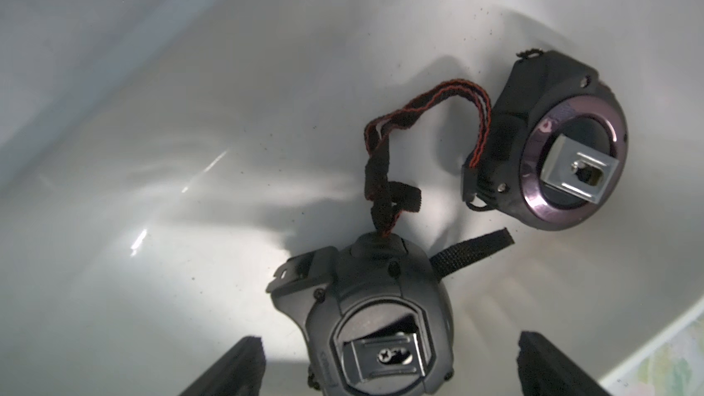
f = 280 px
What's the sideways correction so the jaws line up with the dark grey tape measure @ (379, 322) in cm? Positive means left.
0.4
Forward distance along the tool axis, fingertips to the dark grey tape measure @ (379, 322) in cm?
1.1
